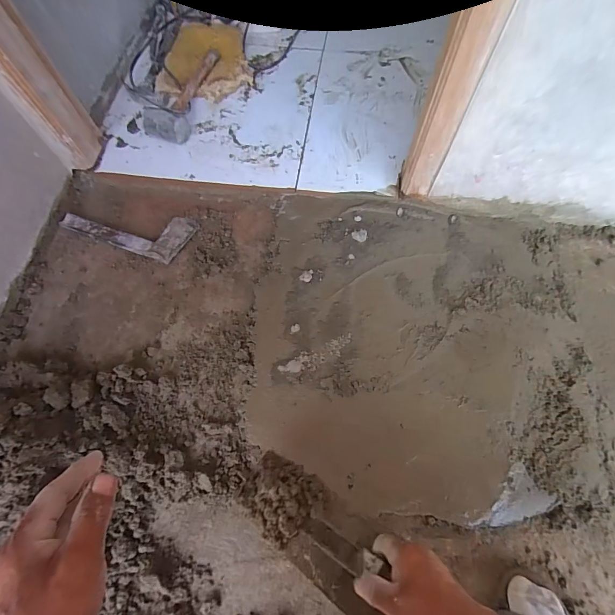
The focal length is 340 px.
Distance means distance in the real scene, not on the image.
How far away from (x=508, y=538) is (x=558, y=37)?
0.704m

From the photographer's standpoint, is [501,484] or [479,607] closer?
[479,607]

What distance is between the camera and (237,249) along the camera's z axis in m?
0.725

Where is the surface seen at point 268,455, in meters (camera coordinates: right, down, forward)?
(-0.056, 0.214, 0.493)

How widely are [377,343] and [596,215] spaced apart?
0.532m

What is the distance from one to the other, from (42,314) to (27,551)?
584 mm

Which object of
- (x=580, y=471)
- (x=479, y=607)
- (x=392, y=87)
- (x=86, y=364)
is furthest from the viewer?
(x=392, y=87)

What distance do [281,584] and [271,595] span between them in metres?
0.020

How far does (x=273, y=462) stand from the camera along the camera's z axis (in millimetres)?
486

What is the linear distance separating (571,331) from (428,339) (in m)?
0.276

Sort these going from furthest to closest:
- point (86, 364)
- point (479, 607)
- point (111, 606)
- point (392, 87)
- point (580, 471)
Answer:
point (392, 87) → point (86, 364) → point (580, 471) → point (111, 606) → point (479, 607)

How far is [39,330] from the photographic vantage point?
0.659 metres

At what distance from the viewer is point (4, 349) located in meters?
0.643

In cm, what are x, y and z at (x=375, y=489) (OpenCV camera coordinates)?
(10.8, 28.9, 54.3)

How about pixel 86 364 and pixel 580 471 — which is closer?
pixel 580 471

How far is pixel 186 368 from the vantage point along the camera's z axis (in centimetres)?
63.4

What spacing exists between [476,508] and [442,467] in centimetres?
7.3

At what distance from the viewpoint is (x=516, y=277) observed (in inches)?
26.60

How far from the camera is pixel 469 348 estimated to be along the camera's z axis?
2.031 feet

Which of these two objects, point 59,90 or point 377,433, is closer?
point 377,433

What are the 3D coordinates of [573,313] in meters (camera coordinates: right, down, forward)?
(0.520, 0.011, 0.668)

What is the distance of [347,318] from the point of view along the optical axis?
2.120 feet

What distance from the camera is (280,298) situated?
0.668 metres
